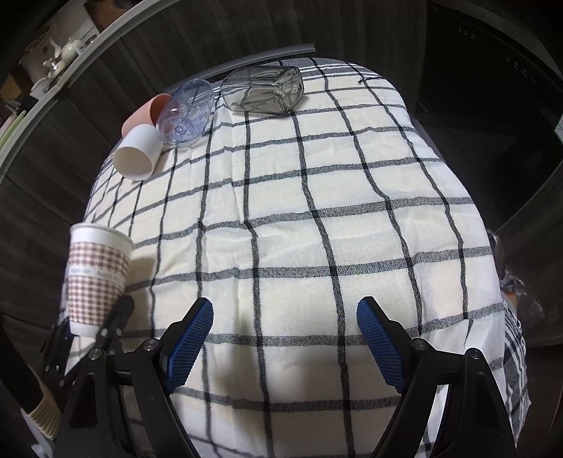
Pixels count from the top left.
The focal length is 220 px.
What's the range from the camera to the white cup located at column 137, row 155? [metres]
0.225 metres
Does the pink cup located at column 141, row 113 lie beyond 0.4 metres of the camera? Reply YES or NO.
NO
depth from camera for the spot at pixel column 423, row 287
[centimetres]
13.6 centimetres
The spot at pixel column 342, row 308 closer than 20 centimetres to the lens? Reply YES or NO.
YES
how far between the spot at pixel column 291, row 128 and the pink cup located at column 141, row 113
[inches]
9.7 inches
